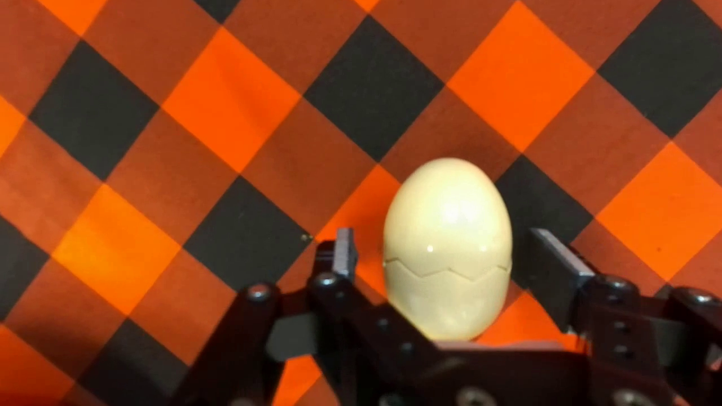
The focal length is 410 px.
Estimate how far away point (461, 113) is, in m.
0.159
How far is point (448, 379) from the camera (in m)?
0.076
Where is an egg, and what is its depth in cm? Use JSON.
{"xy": [449, 225], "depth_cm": 12.6}
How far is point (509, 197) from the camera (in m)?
0.164
